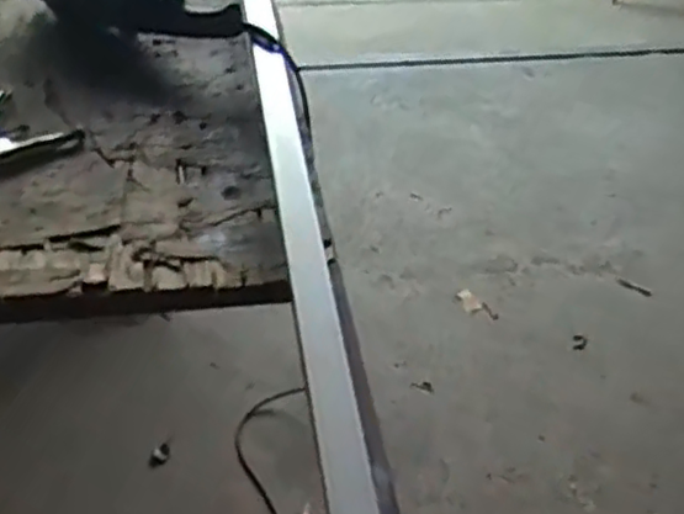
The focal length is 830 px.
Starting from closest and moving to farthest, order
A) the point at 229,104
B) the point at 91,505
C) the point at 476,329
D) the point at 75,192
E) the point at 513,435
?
the point at 75,192
the point at 229,104
the point at 91,505
the point at 513,435
the point at 476,329

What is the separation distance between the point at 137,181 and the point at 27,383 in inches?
34.52

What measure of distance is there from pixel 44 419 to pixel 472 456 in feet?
2.923

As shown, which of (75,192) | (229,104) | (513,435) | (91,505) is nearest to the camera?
(75,192)

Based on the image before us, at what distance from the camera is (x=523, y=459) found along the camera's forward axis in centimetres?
171.3

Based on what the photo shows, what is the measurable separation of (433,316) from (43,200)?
1.133 m

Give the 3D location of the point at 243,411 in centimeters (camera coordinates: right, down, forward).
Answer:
(-21.0, 32.9, 173.9)

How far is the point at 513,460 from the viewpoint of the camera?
1.707m

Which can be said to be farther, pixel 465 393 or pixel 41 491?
pixel 465 393

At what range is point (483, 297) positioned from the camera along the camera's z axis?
2.022 metres

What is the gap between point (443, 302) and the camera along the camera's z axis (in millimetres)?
1993

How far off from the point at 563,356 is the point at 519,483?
1.214 ft

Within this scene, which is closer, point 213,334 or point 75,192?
point 75,192

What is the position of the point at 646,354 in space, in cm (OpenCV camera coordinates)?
(69.8, 22.5, 191.9)

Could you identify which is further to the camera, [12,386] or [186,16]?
[12,386]

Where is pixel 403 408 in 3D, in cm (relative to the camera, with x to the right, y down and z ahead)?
(13.2, 32.7, 177.0)

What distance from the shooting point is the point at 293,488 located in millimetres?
1611

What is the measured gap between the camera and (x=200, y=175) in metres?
1.037

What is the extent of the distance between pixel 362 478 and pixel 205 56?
829mm

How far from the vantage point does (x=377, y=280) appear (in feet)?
6.591

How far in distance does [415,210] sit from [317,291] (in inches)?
55.19

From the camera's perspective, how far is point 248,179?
1020 millimetres

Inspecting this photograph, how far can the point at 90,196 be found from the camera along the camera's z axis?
999 millimetres
